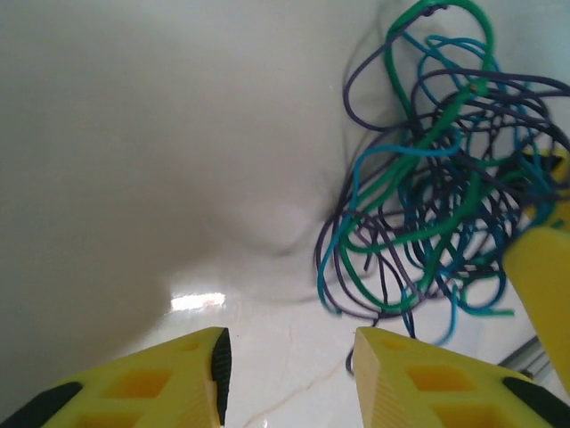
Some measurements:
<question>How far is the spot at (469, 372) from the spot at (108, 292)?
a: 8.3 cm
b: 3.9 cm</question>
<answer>a</answer>
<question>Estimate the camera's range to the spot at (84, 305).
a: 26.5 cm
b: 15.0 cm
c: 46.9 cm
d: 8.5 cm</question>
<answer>d</answer>
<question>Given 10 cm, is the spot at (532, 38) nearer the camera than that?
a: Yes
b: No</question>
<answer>b</answer>
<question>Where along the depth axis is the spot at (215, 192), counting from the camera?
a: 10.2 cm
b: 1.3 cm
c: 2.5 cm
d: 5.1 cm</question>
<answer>a</answer>
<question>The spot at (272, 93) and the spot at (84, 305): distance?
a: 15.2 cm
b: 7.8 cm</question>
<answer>b</answer>
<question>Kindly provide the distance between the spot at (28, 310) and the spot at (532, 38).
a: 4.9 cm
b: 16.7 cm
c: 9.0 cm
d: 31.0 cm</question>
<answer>d</answer>
